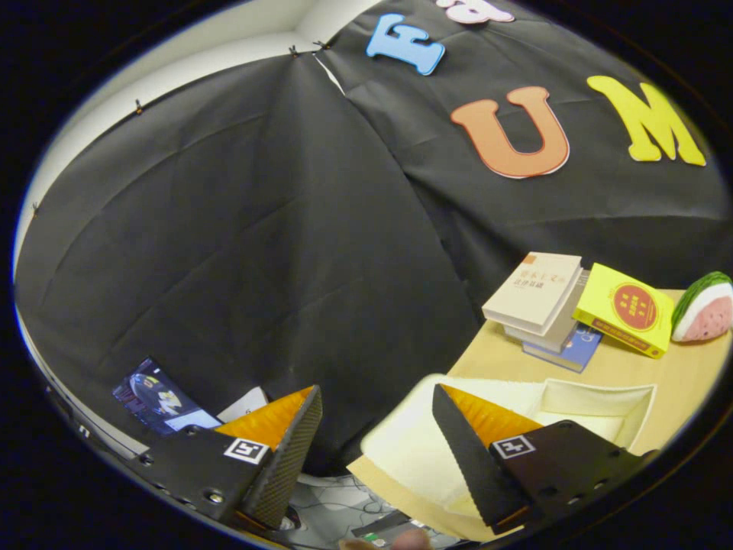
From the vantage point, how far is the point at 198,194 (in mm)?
567

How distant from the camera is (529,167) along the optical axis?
508 mm

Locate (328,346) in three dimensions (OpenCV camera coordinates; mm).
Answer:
(-131, 278, 803)

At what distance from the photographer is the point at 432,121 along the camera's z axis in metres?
0.617

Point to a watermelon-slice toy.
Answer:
[706,309]

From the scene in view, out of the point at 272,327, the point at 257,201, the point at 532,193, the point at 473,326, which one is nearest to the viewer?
the point at 532,193

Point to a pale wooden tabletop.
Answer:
(619,367)

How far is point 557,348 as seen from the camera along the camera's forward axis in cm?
36.5

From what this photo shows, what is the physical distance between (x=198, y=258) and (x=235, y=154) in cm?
38.0

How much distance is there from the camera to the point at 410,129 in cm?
69.1

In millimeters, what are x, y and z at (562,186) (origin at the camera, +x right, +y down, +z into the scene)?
(527, -285, 463)

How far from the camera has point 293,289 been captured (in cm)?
74.5

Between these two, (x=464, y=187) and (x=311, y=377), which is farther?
(x=311, y=377)

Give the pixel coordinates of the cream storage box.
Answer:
(599,409)

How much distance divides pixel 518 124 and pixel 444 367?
1.084 meters

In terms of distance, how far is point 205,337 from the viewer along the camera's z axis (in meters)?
0.645

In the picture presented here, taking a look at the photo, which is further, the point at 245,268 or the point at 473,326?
the point at 473,326

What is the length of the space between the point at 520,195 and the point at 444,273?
0.441 meters

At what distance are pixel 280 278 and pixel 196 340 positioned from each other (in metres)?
0.384

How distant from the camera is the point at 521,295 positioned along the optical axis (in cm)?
49.5
